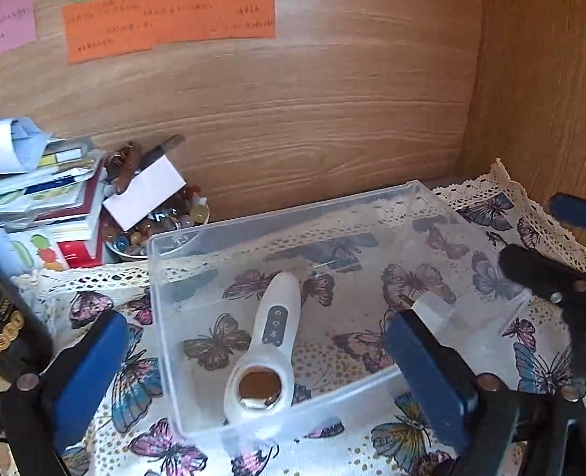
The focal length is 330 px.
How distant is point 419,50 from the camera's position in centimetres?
34.6

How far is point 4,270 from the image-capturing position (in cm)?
18.2

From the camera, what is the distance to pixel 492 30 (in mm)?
328

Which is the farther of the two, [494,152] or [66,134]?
[494,152]

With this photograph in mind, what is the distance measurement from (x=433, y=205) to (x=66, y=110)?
0.367 metres

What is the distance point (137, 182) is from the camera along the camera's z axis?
255mm

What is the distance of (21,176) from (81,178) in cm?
6.0

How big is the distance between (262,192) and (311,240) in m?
0.096

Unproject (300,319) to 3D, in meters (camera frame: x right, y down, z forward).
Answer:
(0.007, 0.068, 0.268)

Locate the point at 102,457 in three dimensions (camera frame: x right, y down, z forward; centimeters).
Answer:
(-12.2, 15.2, 15.7)

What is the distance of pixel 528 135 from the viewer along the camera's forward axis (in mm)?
341

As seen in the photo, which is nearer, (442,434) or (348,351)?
(442,434)

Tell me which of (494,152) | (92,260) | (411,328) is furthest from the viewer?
(494,152)

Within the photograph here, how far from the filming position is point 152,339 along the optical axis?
0.778 feet

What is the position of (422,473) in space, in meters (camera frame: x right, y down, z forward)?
(0.091, 0.157, 0.166)

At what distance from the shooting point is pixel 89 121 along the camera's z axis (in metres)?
0.266

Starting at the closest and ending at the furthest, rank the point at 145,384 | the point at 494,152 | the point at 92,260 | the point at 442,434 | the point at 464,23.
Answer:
1. the point at 442,434
2. the point at 145,384
3. the point at 92,260
4. the point at 464,23
5. the point at 494,152

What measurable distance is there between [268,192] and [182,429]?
1.005 feet

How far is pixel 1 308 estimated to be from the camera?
0.161 m

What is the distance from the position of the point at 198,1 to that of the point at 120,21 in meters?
0.075

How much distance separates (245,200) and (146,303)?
0.180 metres

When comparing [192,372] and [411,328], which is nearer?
[411,328]

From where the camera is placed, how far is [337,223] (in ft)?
1.168
